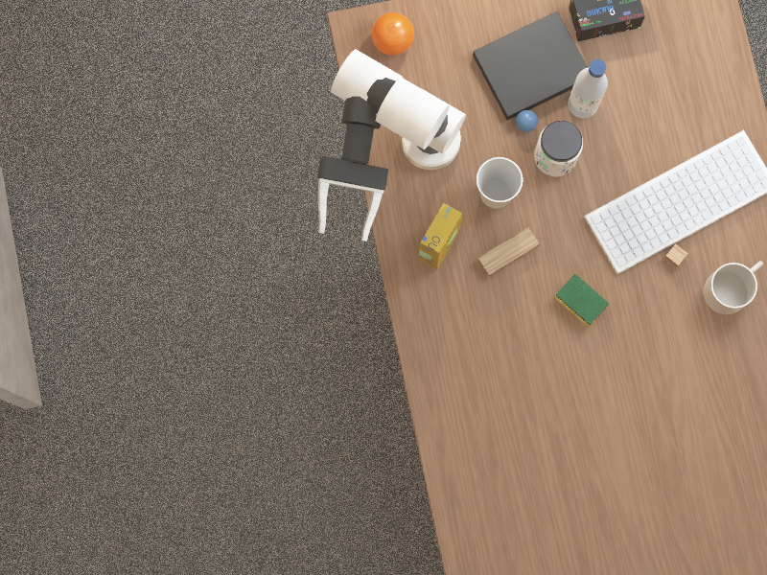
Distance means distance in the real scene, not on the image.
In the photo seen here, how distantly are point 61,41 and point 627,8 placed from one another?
1689mm

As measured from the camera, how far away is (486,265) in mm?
3017

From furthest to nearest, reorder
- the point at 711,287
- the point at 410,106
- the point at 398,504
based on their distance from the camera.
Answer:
1. the point at 398,504
2. the point at 711,287
3. the point at 410,106

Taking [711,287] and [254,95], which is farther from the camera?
[254,95]

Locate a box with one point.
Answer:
[530,65]

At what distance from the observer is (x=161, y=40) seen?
4114mm

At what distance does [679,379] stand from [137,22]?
1.864 meters

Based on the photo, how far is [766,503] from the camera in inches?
116.38

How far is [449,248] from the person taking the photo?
9.974ft

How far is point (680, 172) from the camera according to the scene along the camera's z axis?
3050 mm

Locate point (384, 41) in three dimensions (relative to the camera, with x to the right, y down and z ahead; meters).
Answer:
(0.003, -0.476, 3.050)

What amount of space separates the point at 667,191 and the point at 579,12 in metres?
0.386

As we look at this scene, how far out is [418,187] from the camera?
3.068m

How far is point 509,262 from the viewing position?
301.8 cm

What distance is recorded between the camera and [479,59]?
10.112 feet

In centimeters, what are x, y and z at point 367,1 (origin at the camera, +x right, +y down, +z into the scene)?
(-4.1, -74.9, 412.8)

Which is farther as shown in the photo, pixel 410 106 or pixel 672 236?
pixel 672 236

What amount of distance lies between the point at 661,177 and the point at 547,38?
1.151 feet
